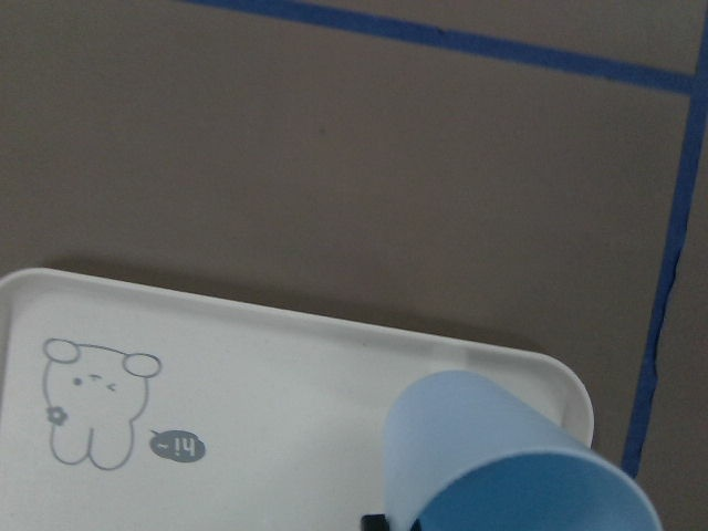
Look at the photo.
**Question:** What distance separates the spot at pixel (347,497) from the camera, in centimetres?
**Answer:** Somewhere near 24.6 cm.

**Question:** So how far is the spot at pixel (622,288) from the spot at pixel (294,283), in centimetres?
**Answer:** approx 15.5 cm

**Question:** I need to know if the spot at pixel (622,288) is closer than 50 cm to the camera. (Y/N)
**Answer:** Y.

